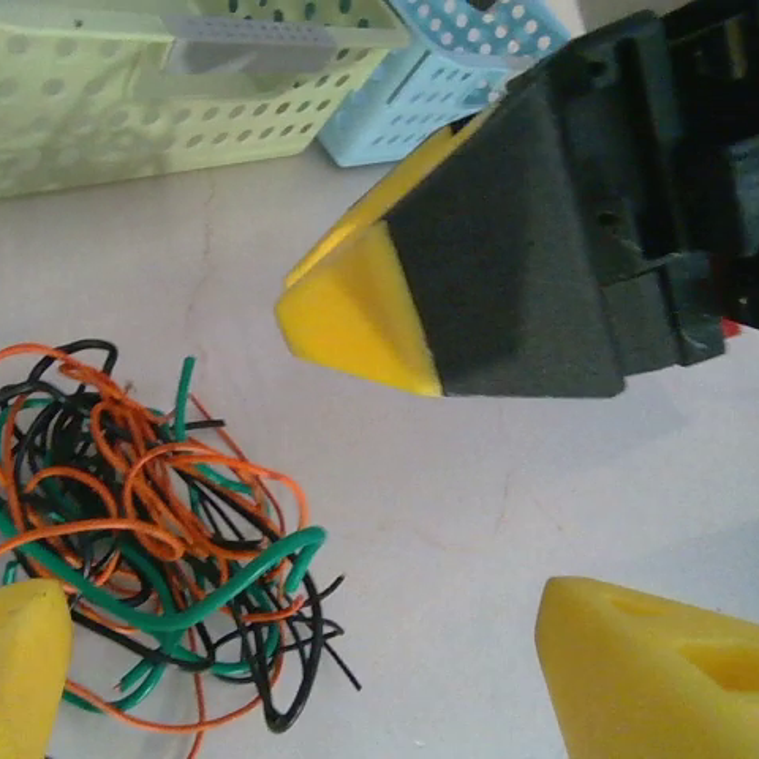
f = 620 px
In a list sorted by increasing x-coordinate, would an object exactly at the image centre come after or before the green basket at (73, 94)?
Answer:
After
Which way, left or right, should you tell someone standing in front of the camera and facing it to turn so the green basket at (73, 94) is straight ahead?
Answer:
Right
